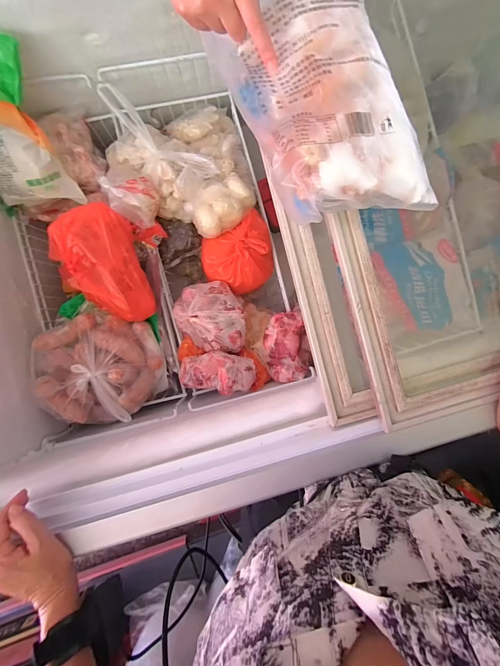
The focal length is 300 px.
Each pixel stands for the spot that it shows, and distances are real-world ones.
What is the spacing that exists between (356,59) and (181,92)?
0.558 meters

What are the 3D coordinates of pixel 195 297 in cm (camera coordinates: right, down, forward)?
(-11.5, -8.0, 67.0)

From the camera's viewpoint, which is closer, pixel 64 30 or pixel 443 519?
pixel 443 519

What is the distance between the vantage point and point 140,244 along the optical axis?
73.0cm

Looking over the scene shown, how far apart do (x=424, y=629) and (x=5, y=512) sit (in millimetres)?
453

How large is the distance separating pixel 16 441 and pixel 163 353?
29.5cm

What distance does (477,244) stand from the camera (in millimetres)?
753

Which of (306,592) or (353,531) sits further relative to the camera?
(353,531)

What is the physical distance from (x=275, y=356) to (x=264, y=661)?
0.541 meters

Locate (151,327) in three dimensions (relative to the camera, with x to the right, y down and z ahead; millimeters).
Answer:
(-223, -15, 713)

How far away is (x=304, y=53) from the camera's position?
1.027 feet

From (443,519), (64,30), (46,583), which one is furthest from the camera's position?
(64,30)

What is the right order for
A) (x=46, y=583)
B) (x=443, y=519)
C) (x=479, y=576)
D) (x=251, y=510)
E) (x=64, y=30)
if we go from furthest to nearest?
1. (x=64, y=30)
2. (x=251, y=510)
3. (x=46, y=583)
4. (x=443, y=519)
5. (x=479, y=576)

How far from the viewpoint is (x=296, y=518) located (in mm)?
348

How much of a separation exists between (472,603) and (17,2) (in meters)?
0.875

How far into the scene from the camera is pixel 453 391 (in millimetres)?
409

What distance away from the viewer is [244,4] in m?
0.290

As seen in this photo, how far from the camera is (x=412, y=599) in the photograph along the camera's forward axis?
18.4cm

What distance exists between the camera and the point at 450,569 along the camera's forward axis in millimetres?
189

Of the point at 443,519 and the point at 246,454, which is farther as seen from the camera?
the point at 246,454

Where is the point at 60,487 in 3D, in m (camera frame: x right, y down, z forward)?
(-0.263, 0.216, 0.455)

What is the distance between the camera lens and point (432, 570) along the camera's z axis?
19.3 cm

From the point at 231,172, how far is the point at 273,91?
433 millimetres
